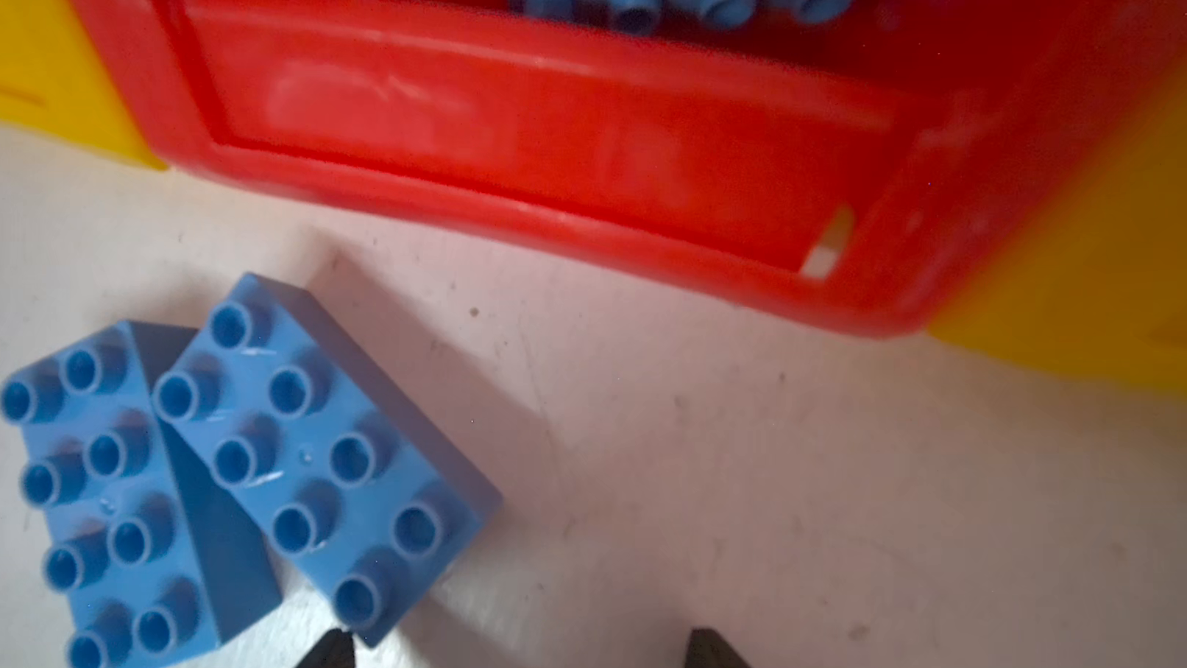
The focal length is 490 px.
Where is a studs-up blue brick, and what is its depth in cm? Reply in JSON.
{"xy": [155, 559], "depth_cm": 9.7}
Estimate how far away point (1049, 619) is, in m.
0.090
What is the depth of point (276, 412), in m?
0.090
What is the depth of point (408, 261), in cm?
11.0
